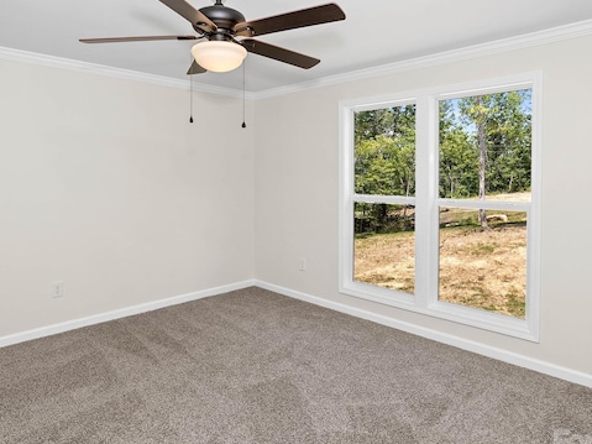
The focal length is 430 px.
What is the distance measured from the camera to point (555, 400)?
2.53 m

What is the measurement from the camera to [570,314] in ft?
9.21

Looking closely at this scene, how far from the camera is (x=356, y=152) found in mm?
4193

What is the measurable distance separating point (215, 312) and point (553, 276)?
2843mm

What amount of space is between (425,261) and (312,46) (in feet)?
6.27

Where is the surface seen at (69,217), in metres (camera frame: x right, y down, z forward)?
(-1.95, -0.04, 3.63)

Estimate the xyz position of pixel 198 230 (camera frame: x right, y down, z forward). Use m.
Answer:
(-1.05, 0.10, 4.57)

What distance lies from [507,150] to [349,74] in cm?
151

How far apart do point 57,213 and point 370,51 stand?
2.85m

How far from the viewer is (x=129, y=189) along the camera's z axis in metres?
4.00

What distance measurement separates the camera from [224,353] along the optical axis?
318 centimetres

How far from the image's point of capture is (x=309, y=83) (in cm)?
430

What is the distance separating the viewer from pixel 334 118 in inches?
163

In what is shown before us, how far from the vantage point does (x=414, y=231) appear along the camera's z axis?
373cm

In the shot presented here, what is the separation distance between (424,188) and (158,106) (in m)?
2.60

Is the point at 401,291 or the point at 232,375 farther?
the point at 401,291

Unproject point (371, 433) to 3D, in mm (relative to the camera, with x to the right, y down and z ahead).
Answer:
(391, 1097, 2183)

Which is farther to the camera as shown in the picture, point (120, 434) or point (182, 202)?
point (182, 202)

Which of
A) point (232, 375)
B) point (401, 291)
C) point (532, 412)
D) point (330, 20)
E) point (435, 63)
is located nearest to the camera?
point (330, 20)

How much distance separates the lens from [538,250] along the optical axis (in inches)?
115

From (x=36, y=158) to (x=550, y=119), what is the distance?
12.4 feet

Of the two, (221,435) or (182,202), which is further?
(182,202)

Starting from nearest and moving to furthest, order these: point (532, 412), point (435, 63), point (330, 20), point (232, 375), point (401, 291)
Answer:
point (330, 20) → point (532, 412) → point (232, 375) → point (435, 63) → point (401, 291)
